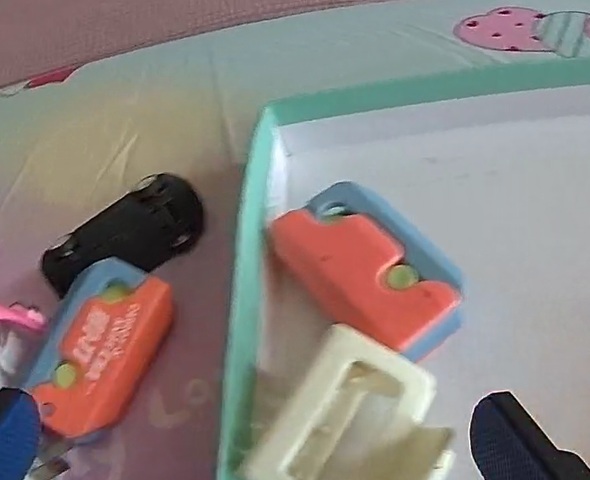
I want to know how far pixel (217,433) is from the camera.
A. 75 mm
B. 168 mm
C. 50 mm
D. 112 mm
-> B. 168 mm
Is it more than 200 mm from the camera to pixel (67,147)?
A. No
B. Yes
-> B. Yes
I need the actual distance from pixel (107,358) to pixel (217,433), not the on-screen one.
A. 86 mm
B. 48 mm
-> B. 48 mm
depth of pixel (324,146)
A. 457 mm
B. 230 mm
C. 116 mm
D. 909 mm
-> B. 230 mm
Straight-line distance, pixel (67,147) to pixel (74,282)?
A. 133 mm
B. 317 mm
C. 205 mm
-> A. 133 mm
I'd like to know the distance between pixel (141,8) and pixel (324,146).
A. 295 mm
B. 486 mm
-> A. 295 mm
What distance separates pixel (74,282) from the camera?
A. 44 mm
B. 191 mm
C. 21 mm
D. 92 mm
-> B. 191 mm
